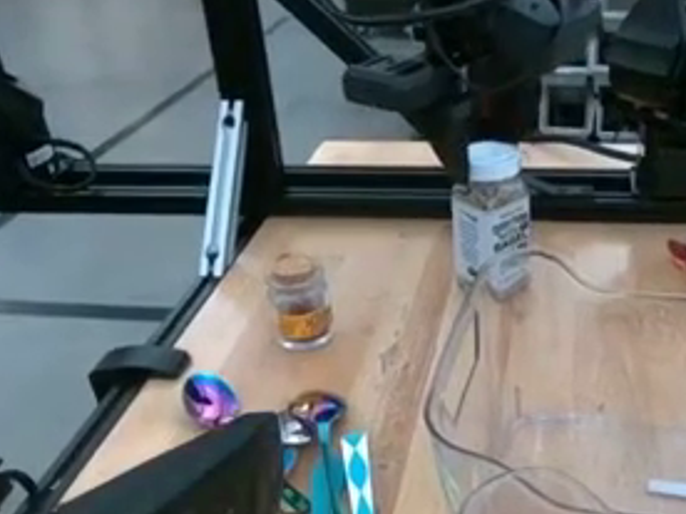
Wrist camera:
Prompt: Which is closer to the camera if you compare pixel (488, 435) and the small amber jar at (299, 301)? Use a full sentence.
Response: Comparing pixel (488, 435) and the small amber jar at (299, 301), the smaller distance from the camera belongs to pixel (488, 435).

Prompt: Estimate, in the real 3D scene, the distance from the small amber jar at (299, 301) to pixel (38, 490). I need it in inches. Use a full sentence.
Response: The segment joining the small amber jar at (299, 301) and pixel (38, 490) has a length of 7.4 inches.

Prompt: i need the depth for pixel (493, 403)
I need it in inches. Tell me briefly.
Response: Looking through the camera, pixel (493, 403) is about 18.9 inches away.

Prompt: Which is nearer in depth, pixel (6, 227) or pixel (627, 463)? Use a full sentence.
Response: Checking pixel (6, 227) against pixel (627, 463), the one with less depth is pixel (627, 463).

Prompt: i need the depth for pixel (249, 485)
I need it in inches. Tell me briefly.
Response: Pixel (249, 485) lies at roughly 3.8 inches from the camera.

